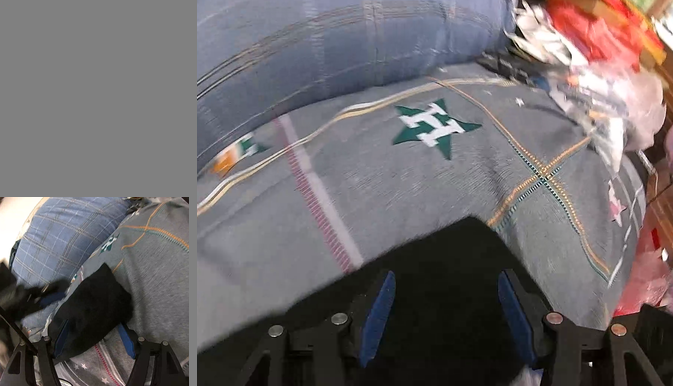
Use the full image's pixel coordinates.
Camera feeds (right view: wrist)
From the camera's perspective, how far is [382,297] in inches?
3.68

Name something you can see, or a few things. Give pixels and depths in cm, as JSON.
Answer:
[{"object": "grey bedspread", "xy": [412, 195], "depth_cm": 20.1}]

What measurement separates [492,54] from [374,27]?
264 millimetres

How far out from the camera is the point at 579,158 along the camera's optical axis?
28.8 cm

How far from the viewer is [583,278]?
20.8 centimetres

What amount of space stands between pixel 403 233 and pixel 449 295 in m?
0.061

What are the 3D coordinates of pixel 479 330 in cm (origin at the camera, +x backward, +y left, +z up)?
(-14.0, -3.1, -9.9)

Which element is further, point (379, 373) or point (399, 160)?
point (399, 160)

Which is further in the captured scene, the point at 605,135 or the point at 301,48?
the point at 605,135

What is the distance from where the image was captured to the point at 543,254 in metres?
0.201

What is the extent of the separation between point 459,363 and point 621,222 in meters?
0.340

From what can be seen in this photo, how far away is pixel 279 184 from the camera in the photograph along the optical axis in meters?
0.180

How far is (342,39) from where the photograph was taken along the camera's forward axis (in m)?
0.217

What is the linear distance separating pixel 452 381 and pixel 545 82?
1.611ft

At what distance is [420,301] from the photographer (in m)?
0.147

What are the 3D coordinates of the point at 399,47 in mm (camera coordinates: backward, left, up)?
(-283, 53, 213)

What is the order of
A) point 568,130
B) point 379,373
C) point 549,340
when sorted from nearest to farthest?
point 549,340
point 379,373
point 568,130

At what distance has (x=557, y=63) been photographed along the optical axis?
35.4 centimetres
